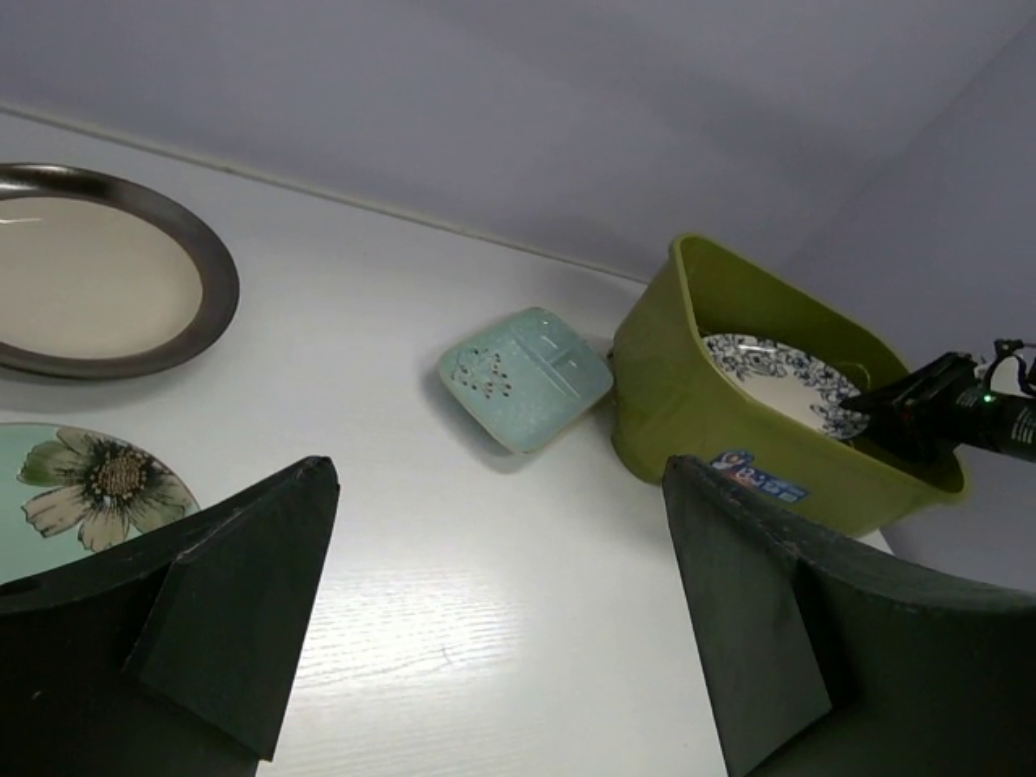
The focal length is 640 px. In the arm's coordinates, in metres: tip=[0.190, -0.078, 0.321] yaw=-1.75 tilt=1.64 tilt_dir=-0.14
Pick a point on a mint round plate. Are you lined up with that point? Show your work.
Mint round plate: at (88, 486)
Going straight down, the gripper lands at: (252, 773)
Offset right in the picture ≈ -0.144 m
Offset up in the picture ≈ 0.143 m
Picture right, in the arm's axes = (cos(yaw), sin(yaw)) = (cos(-1.75), sin(-1.75)) = (-0.178, -0.984)
Picture up, in the arm's axes = (-sin(yaw), cos(yaw)) = (0.984, -0.178)
Move = offset right × picture right + offset up × picture up = -0.144 × (-0.178, -0.984) + 0.143 × (0.984, -0.178) = (0.166, 0.116) m
Target = tip + move = (0.190, -0.078) + (0.166, 0.116) = (0.356, 0.038) m
Length of the move = √(0.166² + 0.116²) = 0.203 m
Lined up (within 0.02 m)? 0.203 ≥ 0.02, so no
